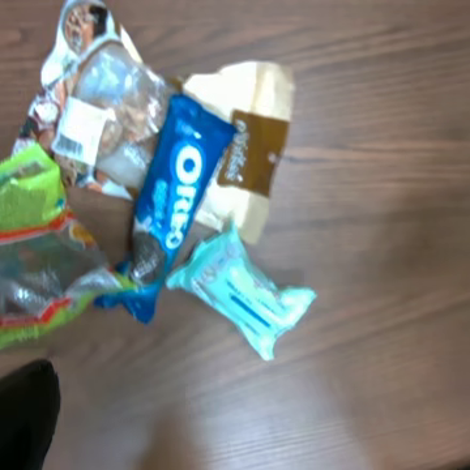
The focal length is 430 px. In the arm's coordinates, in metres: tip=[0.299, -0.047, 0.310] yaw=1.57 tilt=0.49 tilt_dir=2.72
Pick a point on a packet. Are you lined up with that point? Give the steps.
Packet: at (218, 276)
Spot straight below the gripper: (199, 268)
Gap right in the picture ≈ 0.016 m
Gap up in the picture ≈ -0.006 m
Picture right, in the arm's axes = (cos(yaw), sin(yaw)) = (cos(1.57), sin(1.57)) = (0.001, 1.000)
Picture up, in the arm's axes = (-sin(yaw), cos(yaw)) = (-1.000, 0.001)
Move = gap right * picture right + gap up * picture up = 0.016 * (0.001, 1.000) + (-0.006) * (-1.000, 0.001) = (0.006, 0.016) m
New position = tip + move = (0.299, -0.047) + (0.006, 0.016) = (0.305, -0.031) m
Distance to move = sqrt(0.006^2 + 0.016^2) = 0.017 m
Lined up (within 0.02 m)? 0.017 < 0.02, so yes
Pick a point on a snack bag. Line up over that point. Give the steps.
Snack bag: at (3, 234)
Spot straight below the gripper: (199, 268)
Gap right in the picture ≈ -0.149 m
Gap up in the picture ≈ 0.029 m
Picture right, in the arm's axes = (cos(yaw), sin(yaw)) = (cos(1.57), sin(1.57)) = (0.001, 1.000)
Picture up, in the arm's axes = (-sin(yaw), cos(yaw)) = (-1.000, 0.001)
Move = gap right * picture right + gap up * picture up = -0.149 * (0.001, 1.000) + 0.029 * (-1.000, 0.001) = (-0.029, -0.149) m
New position = tip + move = (0.299, -0.047) + (-0.029, -0.149) = (0.270, -0.196) m
Distance to move = sqrt((-0.029)^2 + (-0.149)^2) = 0.152 m
Already lined up (within 0.02 m)? 0.152 >= 0.02, so no
